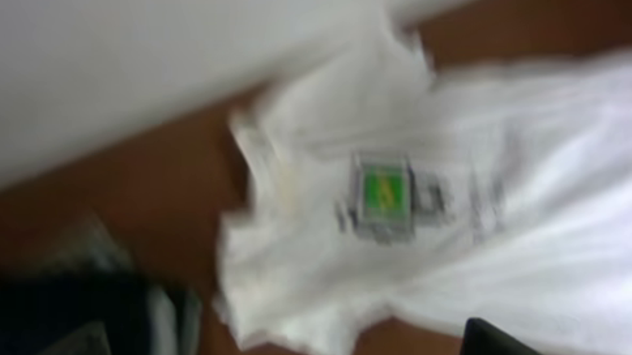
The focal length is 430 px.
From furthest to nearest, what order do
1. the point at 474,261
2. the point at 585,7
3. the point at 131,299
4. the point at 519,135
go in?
the point at 585,7
the point at 519,135
the point at 474,261
the point at 131,299

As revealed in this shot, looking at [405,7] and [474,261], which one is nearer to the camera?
[474,261]

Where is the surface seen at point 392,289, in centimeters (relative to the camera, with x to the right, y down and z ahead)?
(9.4, 13.9, 53.0)

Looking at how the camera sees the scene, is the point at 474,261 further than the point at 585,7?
No

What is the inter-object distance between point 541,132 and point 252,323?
467 millimetres

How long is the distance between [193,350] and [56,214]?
0.285 m

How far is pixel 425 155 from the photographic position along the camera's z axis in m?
0.598

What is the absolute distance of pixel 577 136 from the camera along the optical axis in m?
0.600

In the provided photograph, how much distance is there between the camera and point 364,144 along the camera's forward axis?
0.608 m

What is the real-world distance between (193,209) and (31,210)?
9.52 inches

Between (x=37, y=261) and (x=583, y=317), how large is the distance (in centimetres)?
70.2

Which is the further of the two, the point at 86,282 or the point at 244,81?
the point at 244,81

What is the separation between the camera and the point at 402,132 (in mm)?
613

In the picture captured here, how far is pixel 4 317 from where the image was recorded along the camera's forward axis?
0.485 m

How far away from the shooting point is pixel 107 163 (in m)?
0.609

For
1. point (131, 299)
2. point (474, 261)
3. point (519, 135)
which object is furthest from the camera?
point (519, 135)

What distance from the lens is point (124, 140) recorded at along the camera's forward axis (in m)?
0.622

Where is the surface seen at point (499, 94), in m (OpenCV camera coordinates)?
(0.263, -0.119, 0.631)

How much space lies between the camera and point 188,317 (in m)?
0.485

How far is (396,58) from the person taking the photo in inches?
26.04

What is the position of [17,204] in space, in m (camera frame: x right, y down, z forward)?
(-0.437, 0.039, 0.588)

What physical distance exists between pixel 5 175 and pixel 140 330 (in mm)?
354

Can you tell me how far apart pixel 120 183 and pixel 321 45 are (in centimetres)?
37.1
